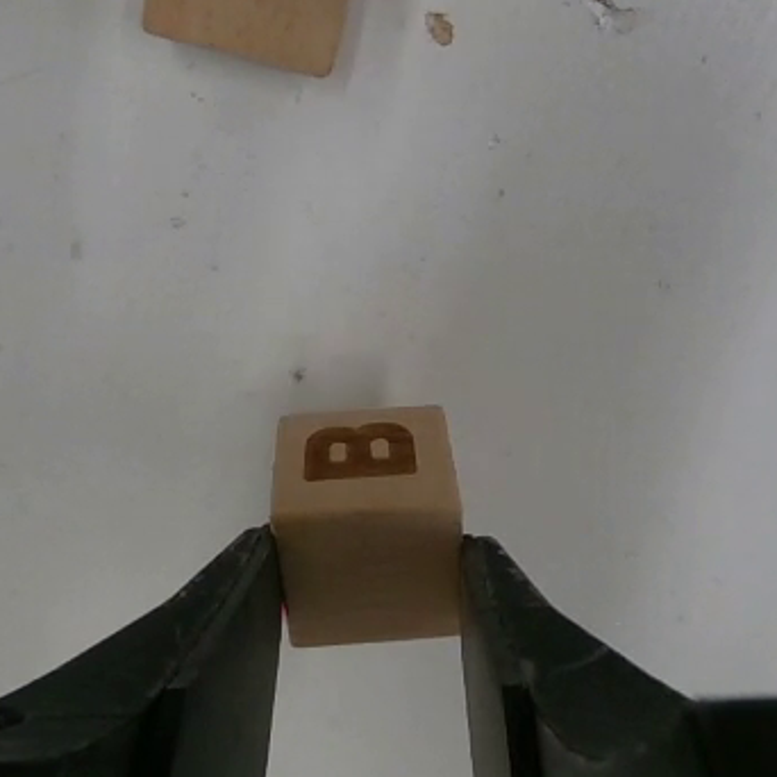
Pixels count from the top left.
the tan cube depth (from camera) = 0.141 meters
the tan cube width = 0.028 meters
